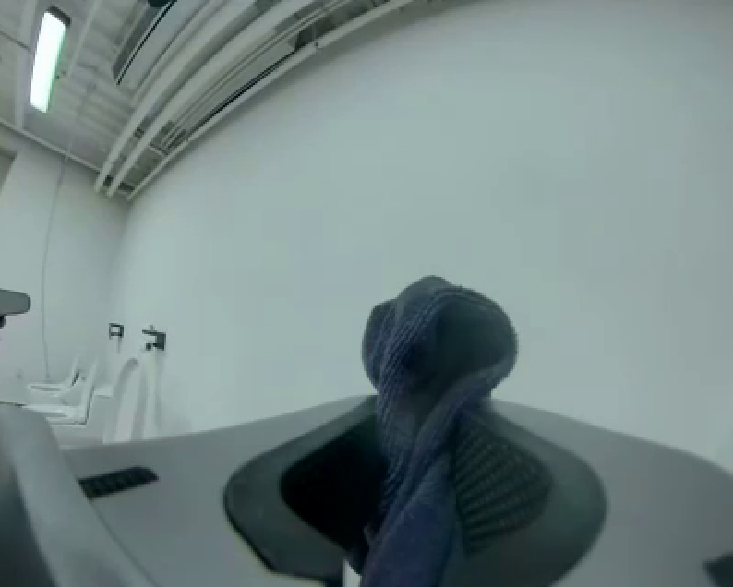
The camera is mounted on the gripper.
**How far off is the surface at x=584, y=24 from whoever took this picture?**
roughly 46.2 centimeters

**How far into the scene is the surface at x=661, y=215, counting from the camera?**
roughly 35.5 centimeters

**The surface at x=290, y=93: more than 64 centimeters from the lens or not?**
yes

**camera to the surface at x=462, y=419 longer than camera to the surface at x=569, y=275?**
no

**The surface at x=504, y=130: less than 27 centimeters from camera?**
no

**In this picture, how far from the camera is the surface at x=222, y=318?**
roughly 109.7 centimeters

